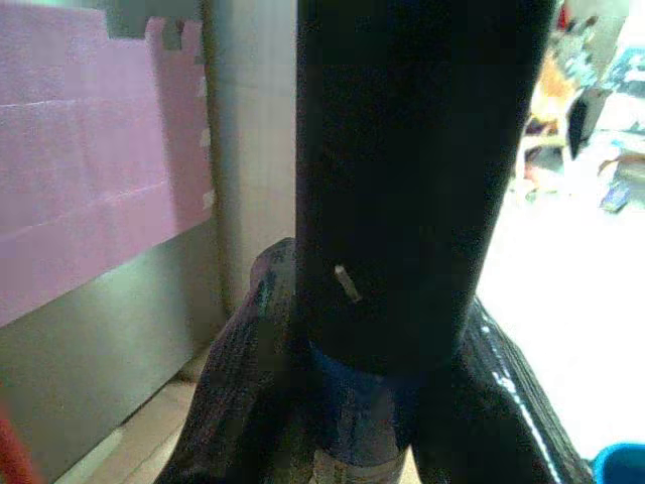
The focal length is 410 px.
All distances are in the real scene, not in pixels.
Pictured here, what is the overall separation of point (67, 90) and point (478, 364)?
2.292ft

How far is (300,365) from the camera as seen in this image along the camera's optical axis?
0.198ft

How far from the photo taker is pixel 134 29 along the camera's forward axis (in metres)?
0.66

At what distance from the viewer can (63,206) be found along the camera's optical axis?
63.0cm

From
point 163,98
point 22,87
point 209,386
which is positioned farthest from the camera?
point 163,98

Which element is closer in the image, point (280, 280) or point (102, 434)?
point (280, 280)

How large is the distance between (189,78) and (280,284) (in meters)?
0.83

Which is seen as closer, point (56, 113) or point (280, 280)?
point (280, 280)

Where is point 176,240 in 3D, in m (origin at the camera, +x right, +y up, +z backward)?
(-0.315, -0.008, -0.885)

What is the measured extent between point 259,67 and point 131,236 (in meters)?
0.43

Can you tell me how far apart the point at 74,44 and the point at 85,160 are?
16.5 cm

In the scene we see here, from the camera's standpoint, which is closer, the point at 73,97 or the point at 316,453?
the point at 316,453

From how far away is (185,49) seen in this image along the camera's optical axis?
0.77 m

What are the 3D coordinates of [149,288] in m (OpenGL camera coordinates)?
(-0.360, -0.108, -0.853)

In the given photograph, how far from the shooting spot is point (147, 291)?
0.85 m

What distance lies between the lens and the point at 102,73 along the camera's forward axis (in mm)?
631

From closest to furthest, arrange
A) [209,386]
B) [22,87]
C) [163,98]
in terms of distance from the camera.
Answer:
[209,386], [22,87], [163,98]

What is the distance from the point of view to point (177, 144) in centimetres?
81.1

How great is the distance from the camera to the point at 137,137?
72.0cm

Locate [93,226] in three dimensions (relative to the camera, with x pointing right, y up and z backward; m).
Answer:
(-0.383, 0.018, -0.684)

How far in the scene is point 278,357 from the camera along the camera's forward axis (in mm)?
59

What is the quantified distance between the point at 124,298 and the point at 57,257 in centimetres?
18.2

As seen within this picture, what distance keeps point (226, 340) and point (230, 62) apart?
948 mm
